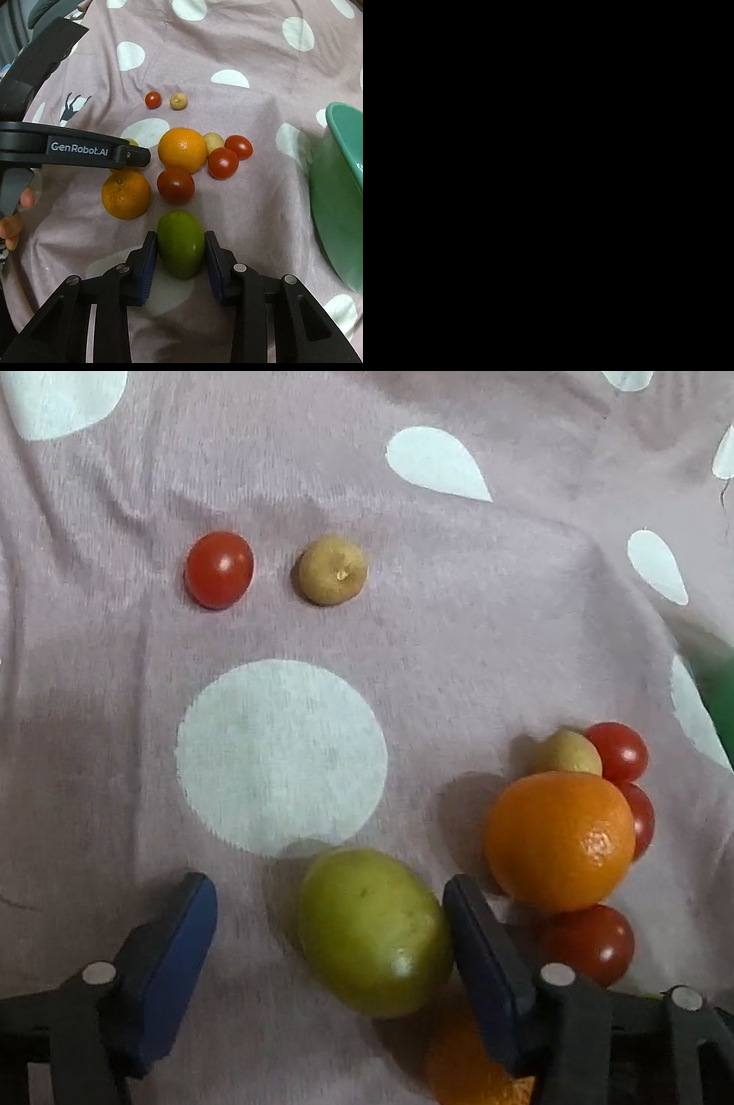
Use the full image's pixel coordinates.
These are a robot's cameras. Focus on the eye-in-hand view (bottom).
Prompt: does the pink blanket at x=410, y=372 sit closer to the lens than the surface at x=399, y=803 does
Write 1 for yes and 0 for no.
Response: 0

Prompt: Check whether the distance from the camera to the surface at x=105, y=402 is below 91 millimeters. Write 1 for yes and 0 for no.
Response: 0

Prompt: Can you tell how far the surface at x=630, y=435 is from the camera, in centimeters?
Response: About 24.1 centimeters.

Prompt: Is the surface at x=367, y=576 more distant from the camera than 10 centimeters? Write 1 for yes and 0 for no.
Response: 1

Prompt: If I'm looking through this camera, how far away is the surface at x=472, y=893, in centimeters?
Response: Close to 10.2 centimeters.

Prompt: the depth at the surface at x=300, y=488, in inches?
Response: 6.5 inches, roughly.

